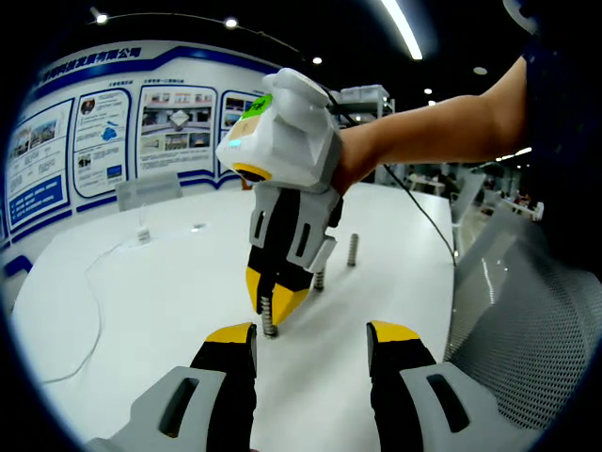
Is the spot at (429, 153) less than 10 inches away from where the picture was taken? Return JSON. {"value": true}
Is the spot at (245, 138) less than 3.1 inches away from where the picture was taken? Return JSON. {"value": false}
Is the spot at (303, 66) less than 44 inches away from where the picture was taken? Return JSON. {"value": false}
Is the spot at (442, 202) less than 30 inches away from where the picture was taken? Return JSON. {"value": false}
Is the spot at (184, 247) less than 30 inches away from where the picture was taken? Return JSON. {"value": true}
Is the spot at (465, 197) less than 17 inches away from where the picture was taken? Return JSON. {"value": false}
